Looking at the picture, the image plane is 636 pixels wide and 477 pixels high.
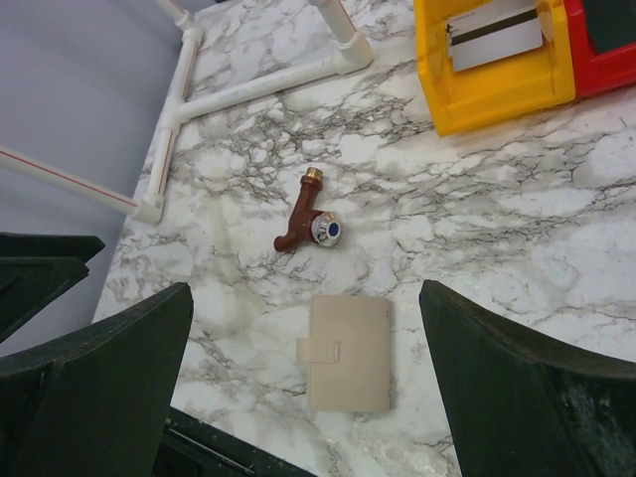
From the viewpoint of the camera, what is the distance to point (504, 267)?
34.8cm

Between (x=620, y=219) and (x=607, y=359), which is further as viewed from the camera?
(x=620, y=219)

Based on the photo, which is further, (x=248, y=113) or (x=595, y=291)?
(x=248, y=113)

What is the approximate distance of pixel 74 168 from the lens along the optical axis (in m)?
0.68

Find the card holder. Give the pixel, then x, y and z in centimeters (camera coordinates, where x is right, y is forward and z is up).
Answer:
[349,353], at (2.7, 36.2, -10.4)

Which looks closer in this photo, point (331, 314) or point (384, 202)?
point (331, 314)

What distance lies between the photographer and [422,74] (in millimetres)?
362

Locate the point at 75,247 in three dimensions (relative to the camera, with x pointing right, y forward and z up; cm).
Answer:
(-20.6, 32.5, -0.6)

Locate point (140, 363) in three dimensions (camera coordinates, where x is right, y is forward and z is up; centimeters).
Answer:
(-4.9, 10.5, -3.3)

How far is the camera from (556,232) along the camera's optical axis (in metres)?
0.34

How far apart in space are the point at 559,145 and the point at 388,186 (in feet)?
0.55

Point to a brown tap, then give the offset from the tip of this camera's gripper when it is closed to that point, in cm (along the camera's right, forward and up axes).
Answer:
(303, 214), offset (-1.3, 29.6, 5.0)

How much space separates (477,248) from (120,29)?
76.2 centimetres

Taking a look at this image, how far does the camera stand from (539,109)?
373 millimetres

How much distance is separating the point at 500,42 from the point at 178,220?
49.8 centimetres

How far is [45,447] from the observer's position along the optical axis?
0.07 meters

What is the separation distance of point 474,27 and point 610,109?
0.17 m

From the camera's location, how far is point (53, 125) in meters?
0.65

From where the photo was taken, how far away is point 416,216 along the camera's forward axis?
1.336 ft
